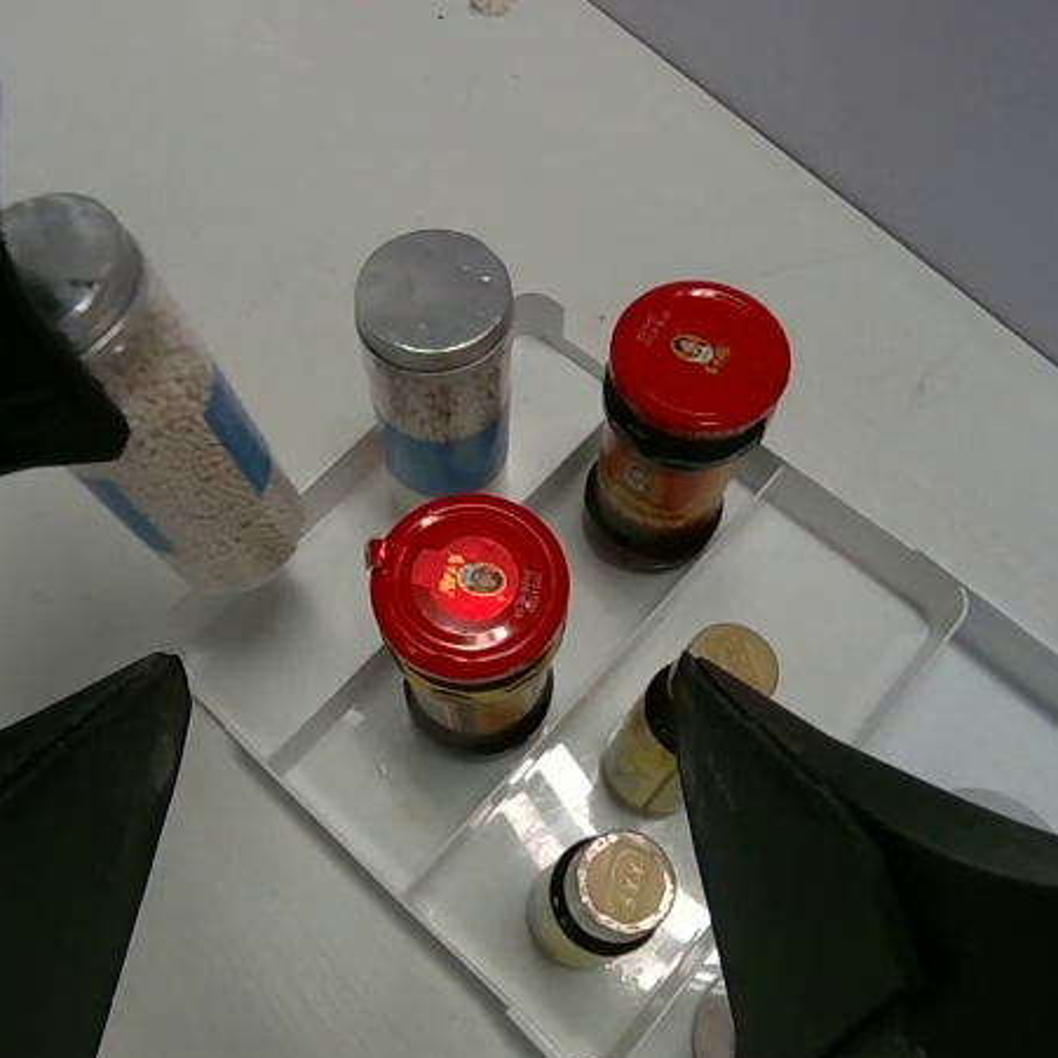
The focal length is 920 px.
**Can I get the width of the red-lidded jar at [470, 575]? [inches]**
2.4 in

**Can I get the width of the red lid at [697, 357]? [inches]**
2.5 in

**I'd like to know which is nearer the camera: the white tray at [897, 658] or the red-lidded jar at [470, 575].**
The red-lidded jar

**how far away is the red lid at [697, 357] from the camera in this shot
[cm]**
33.4 cm

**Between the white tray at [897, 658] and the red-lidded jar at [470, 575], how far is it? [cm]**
23.9 cm

